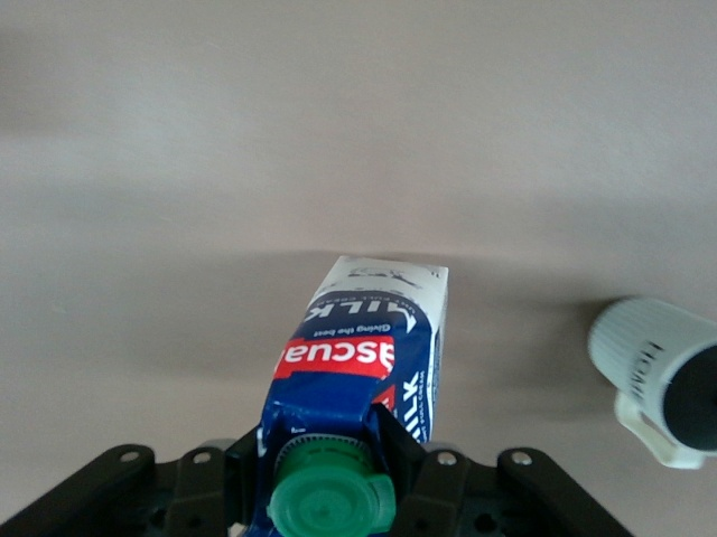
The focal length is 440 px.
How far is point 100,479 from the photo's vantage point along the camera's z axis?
0.316 feet

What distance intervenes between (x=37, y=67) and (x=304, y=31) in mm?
208

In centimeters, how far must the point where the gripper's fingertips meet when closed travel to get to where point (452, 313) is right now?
21.8

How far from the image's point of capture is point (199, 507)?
90 millimetres

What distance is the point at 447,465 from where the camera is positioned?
10.7cm

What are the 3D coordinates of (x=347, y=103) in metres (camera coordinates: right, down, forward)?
(-0.011, -0.129, 0.329)

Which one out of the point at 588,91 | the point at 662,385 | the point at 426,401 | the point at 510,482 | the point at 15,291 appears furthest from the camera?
the point at 15,291

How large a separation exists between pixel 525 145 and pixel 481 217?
0.063 m

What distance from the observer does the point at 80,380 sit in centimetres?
38.9

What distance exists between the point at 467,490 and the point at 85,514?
0.084 metres

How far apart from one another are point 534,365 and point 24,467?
484mm

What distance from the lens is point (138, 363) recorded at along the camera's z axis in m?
0.383

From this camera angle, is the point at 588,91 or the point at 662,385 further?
the point at 588,91

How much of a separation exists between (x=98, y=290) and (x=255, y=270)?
0.458ft

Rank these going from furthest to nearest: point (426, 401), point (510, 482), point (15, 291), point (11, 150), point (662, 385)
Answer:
point (15, 291), point (11, 150), point (662, 385), point (426, 401), point (510, 482)

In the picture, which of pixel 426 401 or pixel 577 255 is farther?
pixel 577 255

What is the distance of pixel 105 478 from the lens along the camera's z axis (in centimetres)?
9.7

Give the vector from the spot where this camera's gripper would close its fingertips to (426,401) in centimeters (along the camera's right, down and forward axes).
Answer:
(3.9, -0.6, 2.6)

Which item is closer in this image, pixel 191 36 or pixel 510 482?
pixel 510 482

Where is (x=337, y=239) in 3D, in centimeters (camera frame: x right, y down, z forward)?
(-2.0, -2.7, 35.3)

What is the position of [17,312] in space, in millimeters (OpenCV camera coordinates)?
(-302, 35, 377)

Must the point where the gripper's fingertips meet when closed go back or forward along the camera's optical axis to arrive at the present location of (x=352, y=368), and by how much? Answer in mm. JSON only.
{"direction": "back", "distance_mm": 24}

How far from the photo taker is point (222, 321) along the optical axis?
1.220 feet

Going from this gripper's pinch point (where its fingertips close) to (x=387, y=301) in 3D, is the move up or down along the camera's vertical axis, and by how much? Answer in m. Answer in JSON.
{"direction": "up", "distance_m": 0.049}

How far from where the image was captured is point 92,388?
391 millimetres

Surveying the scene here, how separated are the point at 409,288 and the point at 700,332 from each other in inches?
8.00

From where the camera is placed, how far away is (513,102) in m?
0.325
